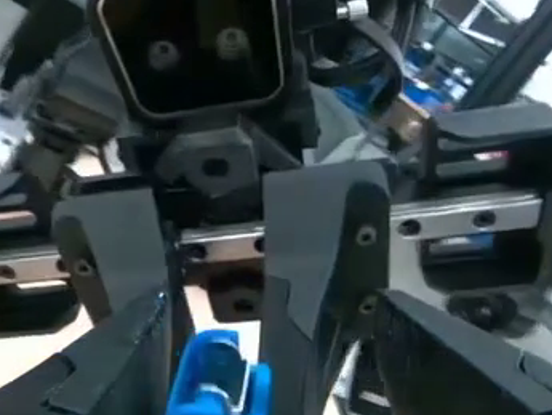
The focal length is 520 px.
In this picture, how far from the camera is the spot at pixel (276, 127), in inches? 6.1 inches
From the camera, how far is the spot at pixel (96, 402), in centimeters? 6.0 centimeters
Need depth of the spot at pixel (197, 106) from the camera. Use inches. 5.8 inches
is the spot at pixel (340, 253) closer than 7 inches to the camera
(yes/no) yes
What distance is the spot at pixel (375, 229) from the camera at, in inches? 5.3 inches
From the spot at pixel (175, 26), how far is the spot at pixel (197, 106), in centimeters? 2.5 centimeters
